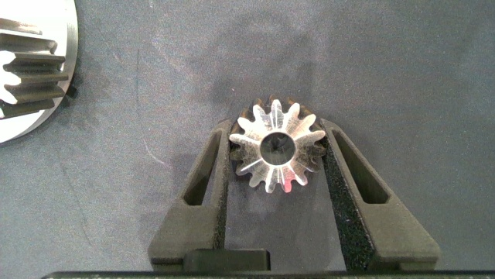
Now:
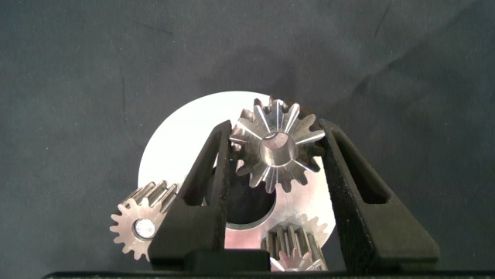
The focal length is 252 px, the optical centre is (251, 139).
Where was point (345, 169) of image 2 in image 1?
on the gripper
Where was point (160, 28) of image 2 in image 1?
out of view
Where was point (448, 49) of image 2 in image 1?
out of view
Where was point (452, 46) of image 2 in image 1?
out of view
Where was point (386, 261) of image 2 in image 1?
on the gripper
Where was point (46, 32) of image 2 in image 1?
out of view
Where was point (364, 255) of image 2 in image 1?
on the gripper
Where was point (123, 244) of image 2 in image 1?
out of view
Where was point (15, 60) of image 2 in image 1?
out of view
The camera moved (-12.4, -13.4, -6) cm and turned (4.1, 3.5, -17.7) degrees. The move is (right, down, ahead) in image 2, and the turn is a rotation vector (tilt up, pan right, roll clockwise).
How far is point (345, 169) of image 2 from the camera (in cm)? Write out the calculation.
Match in image 1: it moves with the camera, so can't triangulate
Depth ≈ 8.8 cm
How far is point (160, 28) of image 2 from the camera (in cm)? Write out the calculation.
Match in image 1: out of view, so can't triangulate
Depth ≈ 15.6 cm
